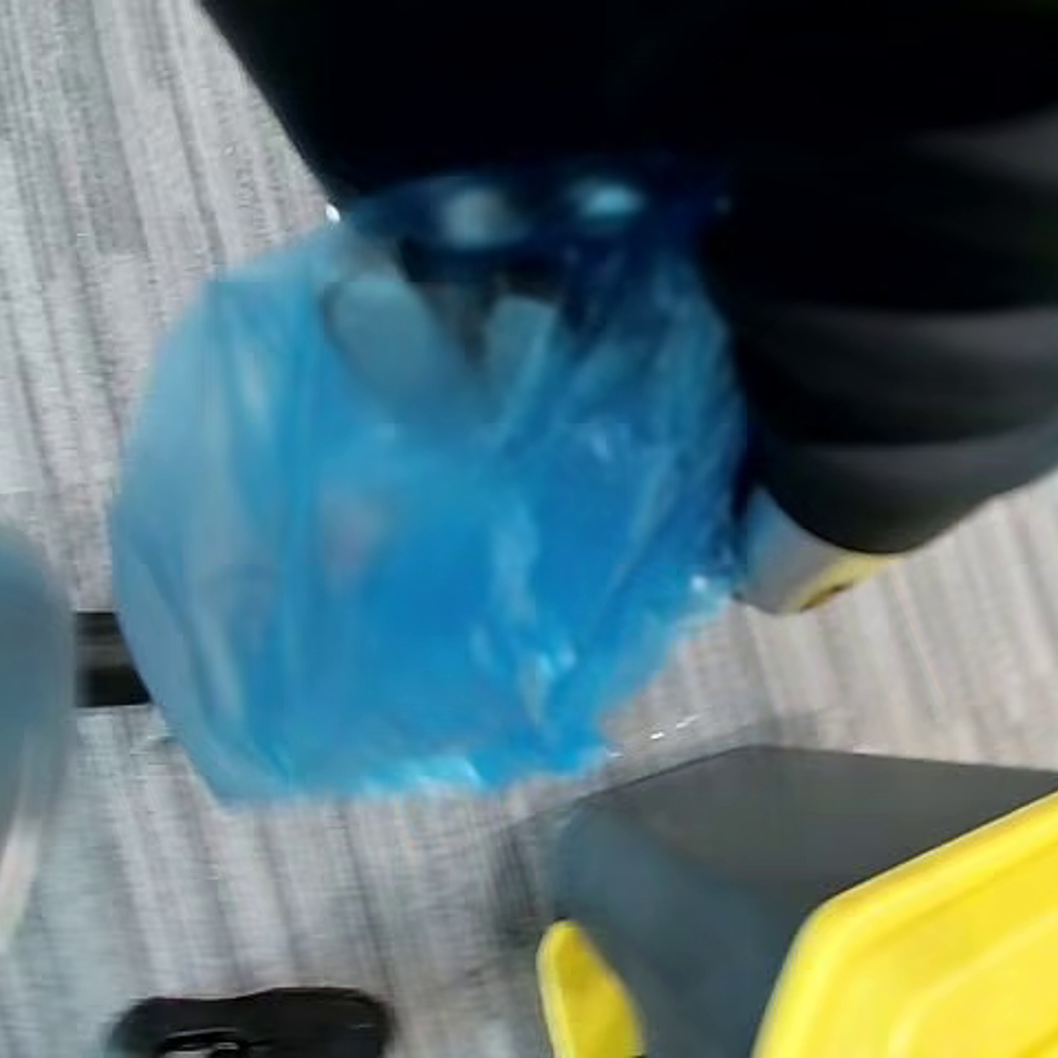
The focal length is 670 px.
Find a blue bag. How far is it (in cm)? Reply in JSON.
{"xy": [422, 512], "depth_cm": 8.6}
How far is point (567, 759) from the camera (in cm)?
9.5
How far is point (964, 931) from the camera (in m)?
0.257
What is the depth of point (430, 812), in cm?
56.6
